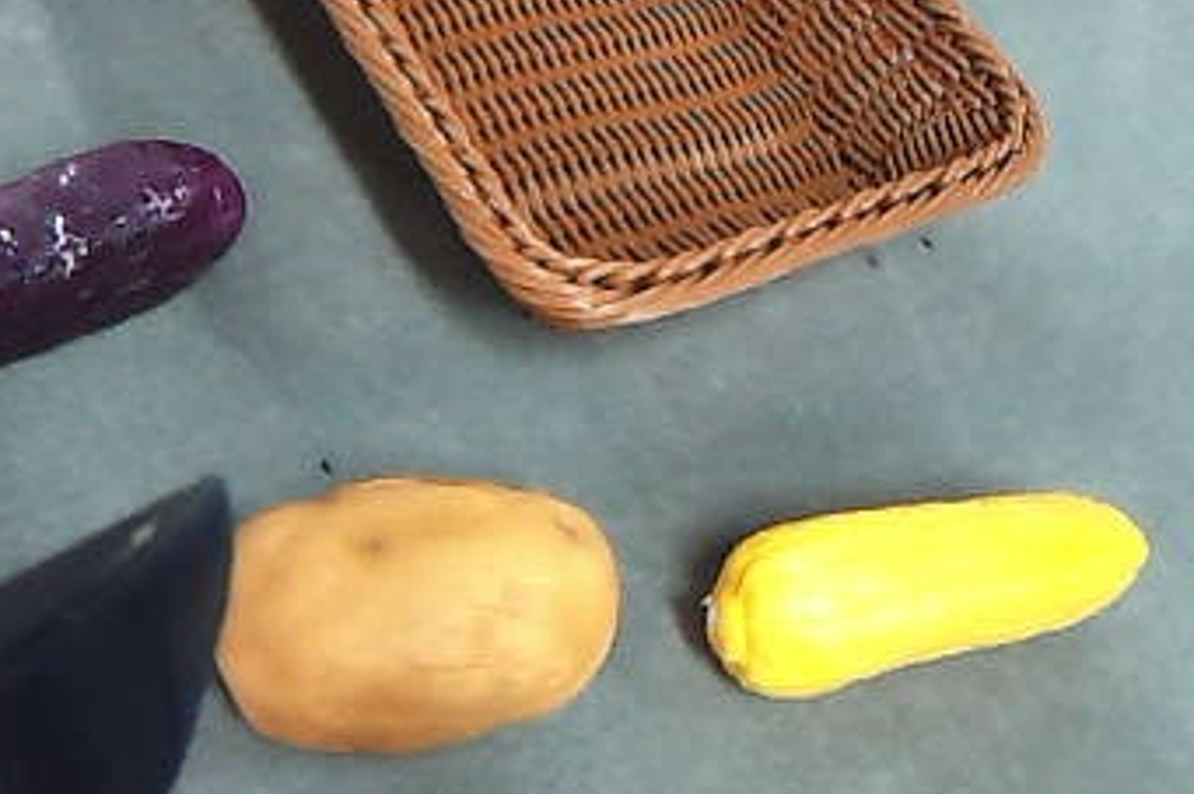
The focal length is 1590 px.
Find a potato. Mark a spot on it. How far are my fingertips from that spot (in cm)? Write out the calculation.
Where the fingertips would meet: at (770, 523), depth ≈ 13.3 cm
Potato: at (407, 617), depth ≈ 34.1 cm
Ahead = object depth - fingertip depth = 34.1 - 13.3 = 20.8 cm
Right of the fingertips ≈ -7.8 cm
Down from the fingertips ≈ 6.2 cm
Distance = sqrt(ahead^2 + right^2 + down^2) = sqrt(20.8^2 + (-7.8)^2 + 6.2^2) = 23.1 cm
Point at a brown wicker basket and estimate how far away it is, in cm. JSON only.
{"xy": [670, 68], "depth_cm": 54.9}
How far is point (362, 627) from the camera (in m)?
0.34
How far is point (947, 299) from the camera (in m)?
0.53
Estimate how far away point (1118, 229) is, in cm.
58.3
